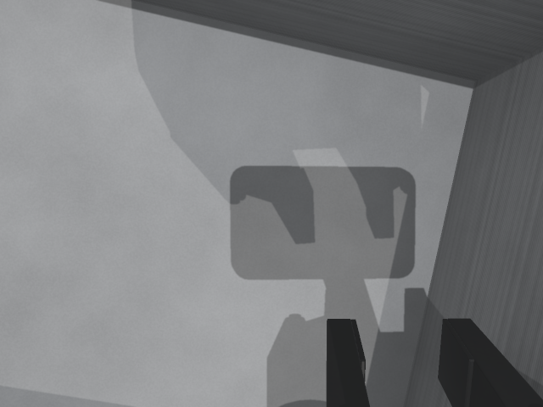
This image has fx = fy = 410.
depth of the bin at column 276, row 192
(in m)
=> 0.158m
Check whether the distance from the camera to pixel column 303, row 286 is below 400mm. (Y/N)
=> Y
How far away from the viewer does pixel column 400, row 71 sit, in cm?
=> 15.5cm
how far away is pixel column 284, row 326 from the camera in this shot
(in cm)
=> 16.1cm
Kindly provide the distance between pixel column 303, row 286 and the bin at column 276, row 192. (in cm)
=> 3.8cm
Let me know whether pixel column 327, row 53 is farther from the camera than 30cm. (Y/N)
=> N
